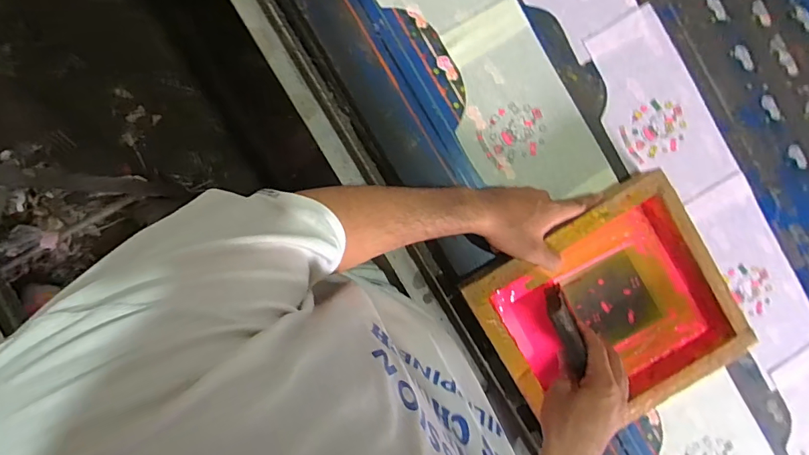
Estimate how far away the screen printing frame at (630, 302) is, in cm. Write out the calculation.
Opposite edges: (508, 372), (708, 252)
Actual size ≈ 29.9 cm
Size in the image = √((708 - 508)² + (372 - 252)²) = 233 px
Focal length ≈ 450 px
Distance = focal length · actual size / size in the image = 450 · 29.9 / 233 = 57.7 cm
